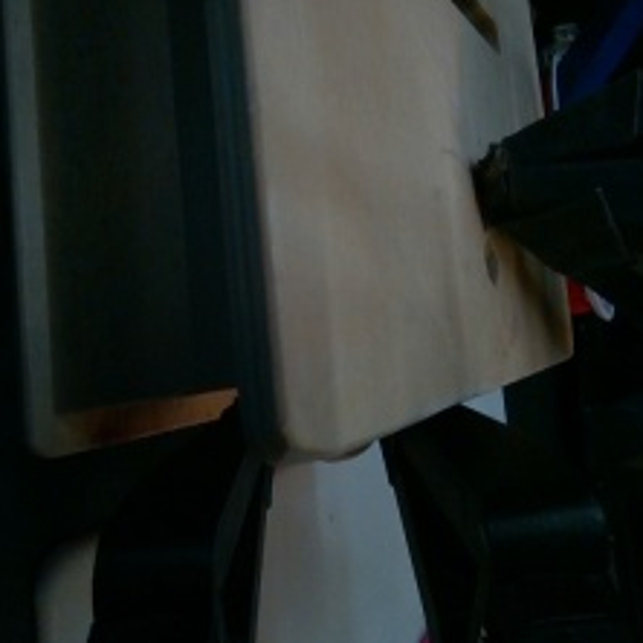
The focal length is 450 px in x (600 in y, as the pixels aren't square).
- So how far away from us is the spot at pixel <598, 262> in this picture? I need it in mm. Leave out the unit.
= 123
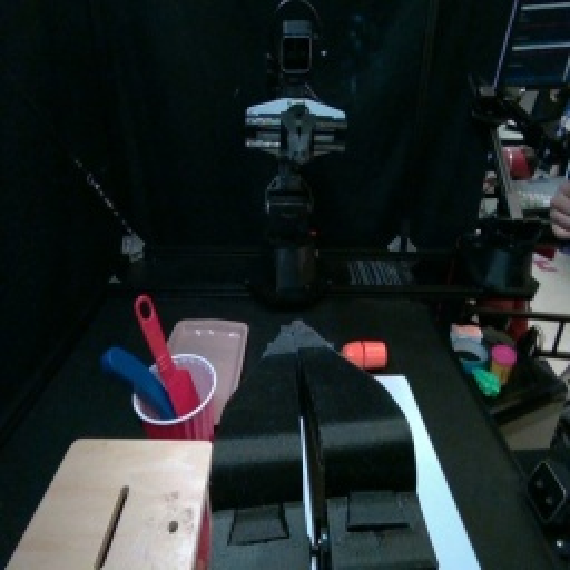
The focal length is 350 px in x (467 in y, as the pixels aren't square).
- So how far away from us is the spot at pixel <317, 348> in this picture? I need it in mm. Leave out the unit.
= 120
